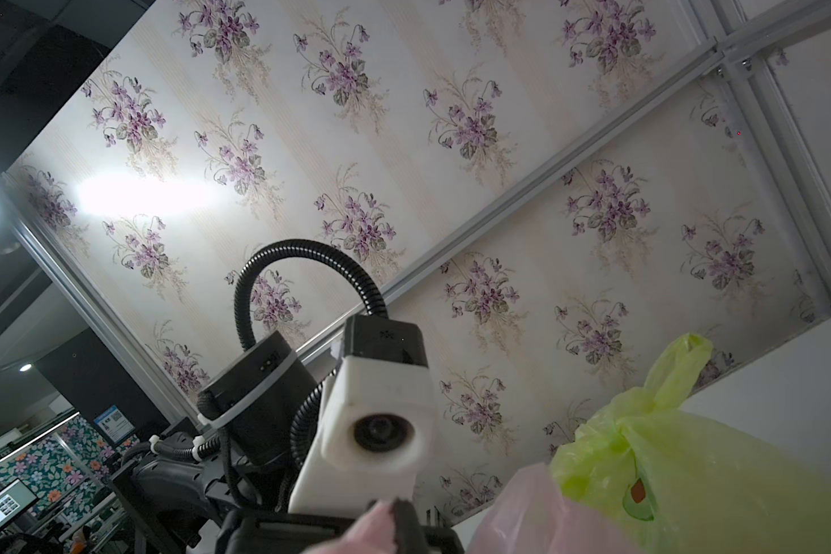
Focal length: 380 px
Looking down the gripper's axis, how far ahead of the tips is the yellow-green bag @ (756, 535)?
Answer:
113 mm
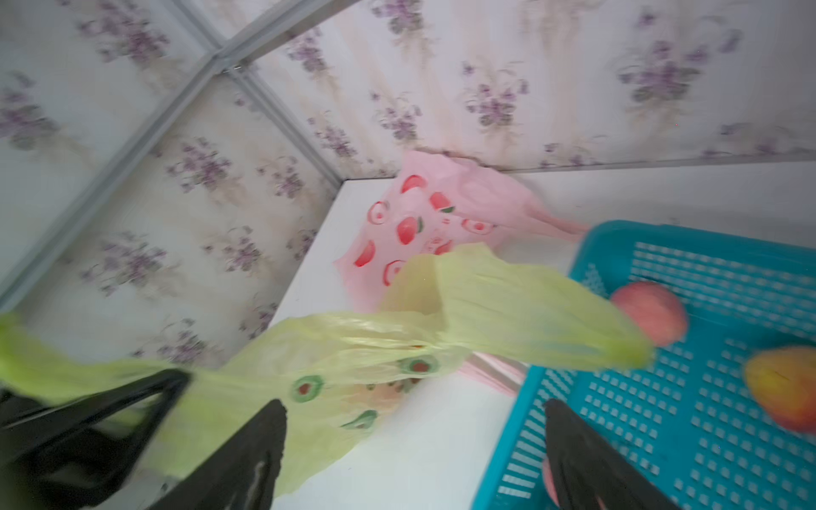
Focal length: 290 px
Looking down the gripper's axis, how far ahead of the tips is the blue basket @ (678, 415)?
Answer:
142 mm
